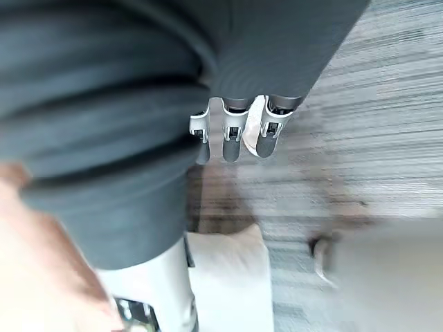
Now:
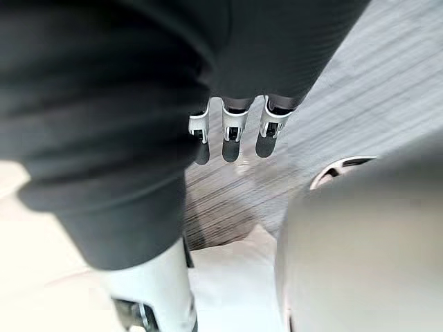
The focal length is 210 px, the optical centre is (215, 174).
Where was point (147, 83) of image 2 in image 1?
on the gripper
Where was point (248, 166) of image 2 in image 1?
hidden
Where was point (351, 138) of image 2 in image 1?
[388, 117]
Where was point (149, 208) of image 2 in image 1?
on the gripper
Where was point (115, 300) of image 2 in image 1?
on the gripper
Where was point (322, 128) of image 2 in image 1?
[363, 98]
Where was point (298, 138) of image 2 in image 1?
[333, 100]
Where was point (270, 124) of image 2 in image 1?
on the gripper
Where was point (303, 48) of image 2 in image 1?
on the gripper
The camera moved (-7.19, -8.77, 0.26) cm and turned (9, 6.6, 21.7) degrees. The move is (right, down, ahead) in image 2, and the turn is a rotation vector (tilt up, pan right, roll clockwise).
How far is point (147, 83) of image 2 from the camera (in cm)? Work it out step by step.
Same point in image 1: it moves with the camera, so can't triangulate
Estimated depth ≈ 4.6 cm
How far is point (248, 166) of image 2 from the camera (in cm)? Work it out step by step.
Same point in image 1: hidden, so can't triangulate
Estimated depth ≈ 63.1 cm
